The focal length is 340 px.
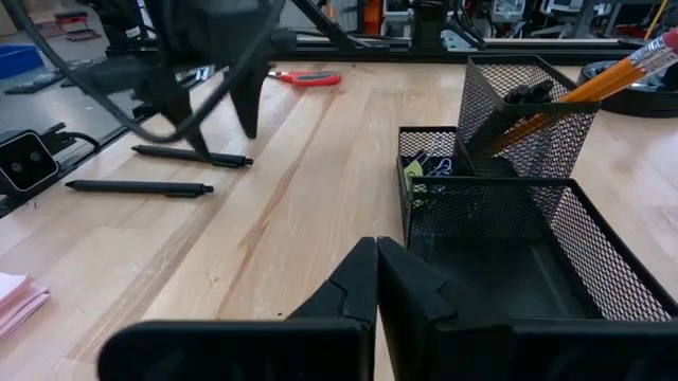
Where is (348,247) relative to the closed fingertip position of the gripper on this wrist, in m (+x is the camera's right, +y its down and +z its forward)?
(-0.006, 0.020, 0.136)

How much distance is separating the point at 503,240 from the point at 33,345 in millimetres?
297

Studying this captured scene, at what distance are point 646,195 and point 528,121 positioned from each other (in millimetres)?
162

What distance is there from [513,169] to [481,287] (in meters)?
0.084

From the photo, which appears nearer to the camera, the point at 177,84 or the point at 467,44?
the point at 177,84

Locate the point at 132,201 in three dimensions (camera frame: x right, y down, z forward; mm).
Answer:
(-183, 7, 301)

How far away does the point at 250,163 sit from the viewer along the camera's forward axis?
33.9cm

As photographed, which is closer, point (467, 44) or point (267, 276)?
point (267, 276)

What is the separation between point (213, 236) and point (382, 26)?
2.282m

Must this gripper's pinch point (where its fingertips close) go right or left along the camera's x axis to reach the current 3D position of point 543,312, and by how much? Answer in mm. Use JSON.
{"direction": "right", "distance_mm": 105}

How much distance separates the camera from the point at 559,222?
22.6 cm

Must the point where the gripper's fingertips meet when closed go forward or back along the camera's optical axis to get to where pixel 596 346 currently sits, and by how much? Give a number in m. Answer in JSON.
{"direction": "back", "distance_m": 0.074}

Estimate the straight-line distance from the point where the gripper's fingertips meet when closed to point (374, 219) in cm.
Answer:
15.9

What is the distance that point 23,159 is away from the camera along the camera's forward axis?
11.95 inches

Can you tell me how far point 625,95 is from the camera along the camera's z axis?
388 millimetres

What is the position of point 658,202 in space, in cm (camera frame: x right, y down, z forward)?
(25.0, 0.7, 27.0)

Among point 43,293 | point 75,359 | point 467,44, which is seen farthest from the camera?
point 467,44

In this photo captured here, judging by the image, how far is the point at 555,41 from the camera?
598 millimetres

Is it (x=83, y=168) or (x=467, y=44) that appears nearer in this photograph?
(x=83, y=168)

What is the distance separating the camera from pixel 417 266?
8.1 centimetres

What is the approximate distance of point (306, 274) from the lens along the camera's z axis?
22.6cm

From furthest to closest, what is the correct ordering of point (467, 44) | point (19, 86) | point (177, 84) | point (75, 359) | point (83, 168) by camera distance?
point (19, 86)
point (467, 44)
point (83, 168)
point (177, 84)
point (75, 359)

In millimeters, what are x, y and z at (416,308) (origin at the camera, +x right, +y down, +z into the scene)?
(14, 21, 64)

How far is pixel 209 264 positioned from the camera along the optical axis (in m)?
0.238

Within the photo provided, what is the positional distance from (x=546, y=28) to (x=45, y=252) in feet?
11.298

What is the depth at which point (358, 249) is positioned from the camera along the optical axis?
9.3cm

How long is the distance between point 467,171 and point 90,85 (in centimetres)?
27.1
